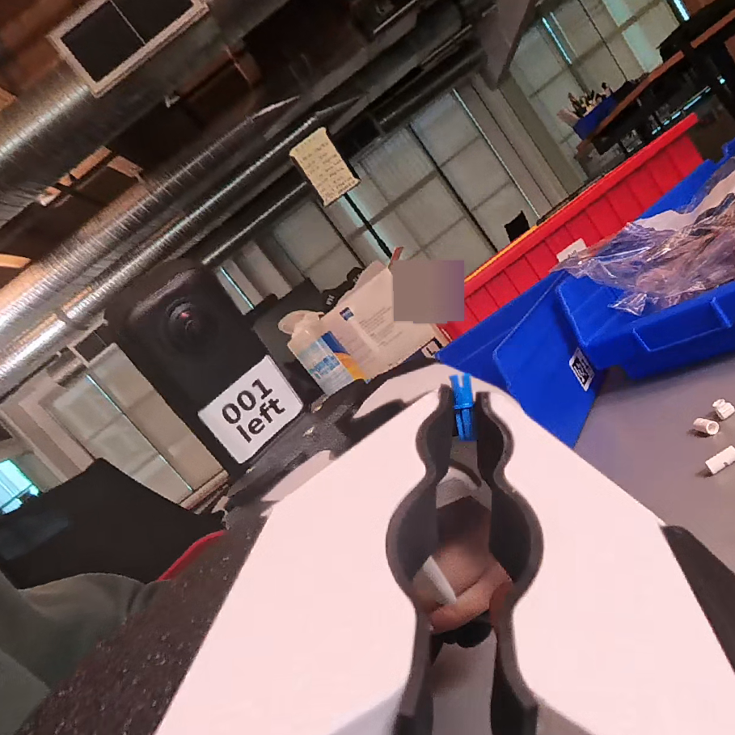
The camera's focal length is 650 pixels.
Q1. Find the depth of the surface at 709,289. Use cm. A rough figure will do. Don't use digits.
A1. forty-three centimetres

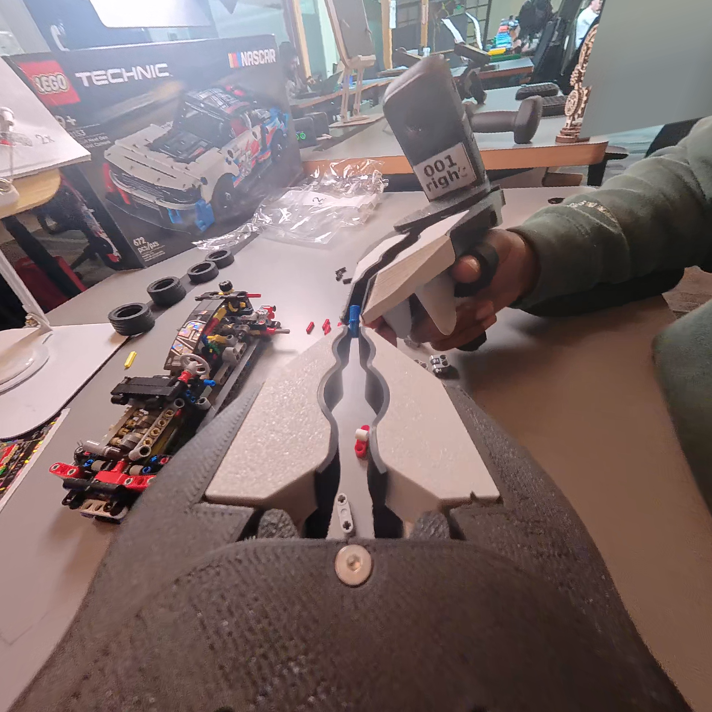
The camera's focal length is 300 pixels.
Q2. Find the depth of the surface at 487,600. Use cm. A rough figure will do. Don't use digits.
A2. five centimetres

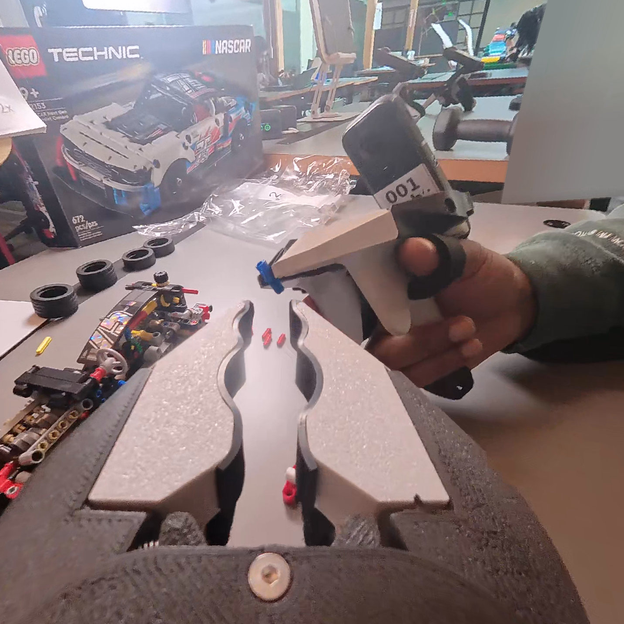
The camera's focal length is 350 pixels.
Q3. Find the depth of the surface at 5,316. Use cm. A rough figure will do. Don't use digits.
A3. thirty-five centimetres

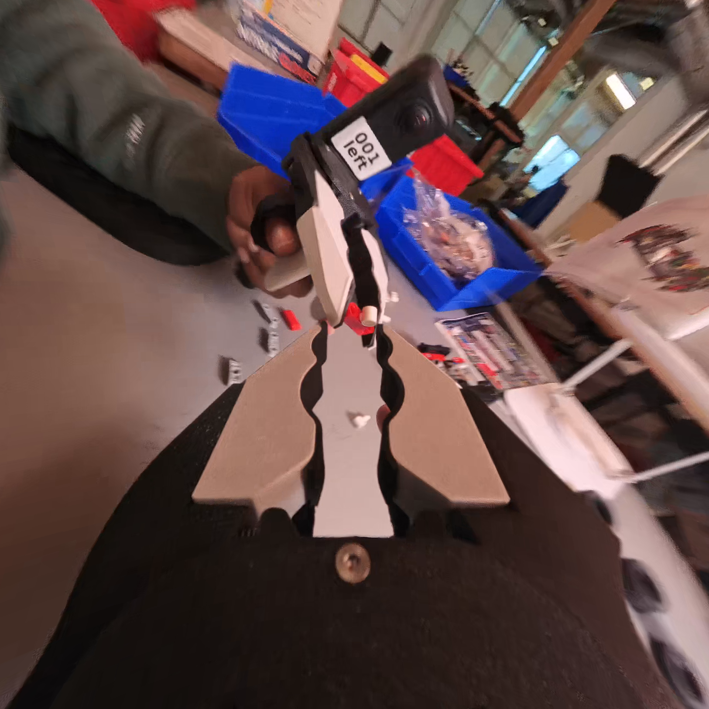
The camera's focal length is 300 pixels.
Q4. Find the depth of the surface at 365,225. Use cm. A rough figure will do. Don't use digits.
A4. twenty-two centimetres

